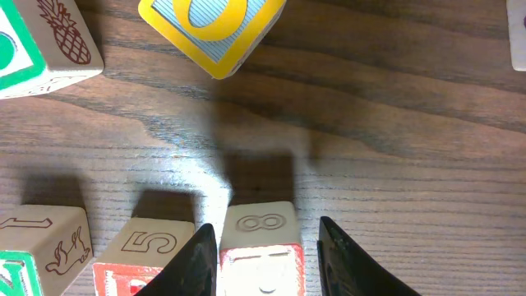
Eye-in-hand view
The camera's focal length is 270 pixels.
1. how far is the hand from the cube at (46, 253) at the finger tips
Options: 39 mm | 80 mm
80 mm
